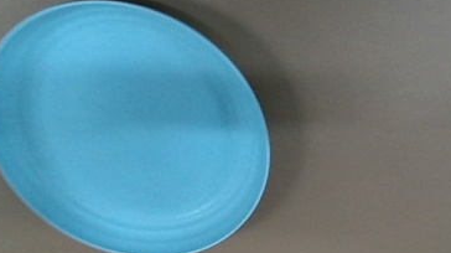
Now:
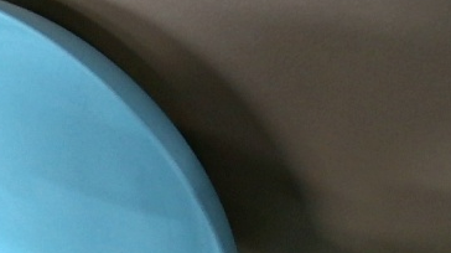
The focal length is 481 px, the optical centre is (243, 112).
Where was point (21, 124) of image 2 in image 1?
[111, 83]
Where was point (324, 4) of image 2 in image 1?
out of view
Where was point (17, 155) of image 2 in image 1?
[106, 106]
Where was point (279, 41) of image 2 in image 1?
[269, 0]
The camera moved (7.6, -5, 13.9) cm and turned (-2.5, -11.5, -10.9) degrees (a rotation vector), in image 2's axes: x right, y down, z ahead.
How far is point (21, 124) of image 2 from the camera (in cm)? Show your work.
Match in image 1: (111, 83)
Lens distortion: small
Without the rotation = (111, 83) rotated by (2.5, 11.5, 10.9) degrees = (219, 48)
Disparity in x = 219 - 21 = 198 px
Pixels from centre = 219 - 243 = -24 px
Depth = (focal length · move right - pixels from centre · move ahead) / disparity = (481 · 7.6 - (-24) · 13.9) / 198 = (3655.6 - (-333.6)) / 198 = 3989.2 / 198 = 20.1 cm
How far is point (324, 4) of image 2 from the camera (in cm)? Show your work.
Match in image 1: out of view, so can't triangulate
Estimated depth ≈ 12.7 cm
